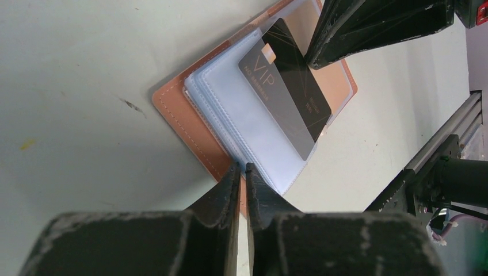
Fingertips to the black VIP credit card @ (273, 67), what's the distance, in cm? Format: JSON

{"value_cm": 6.7}

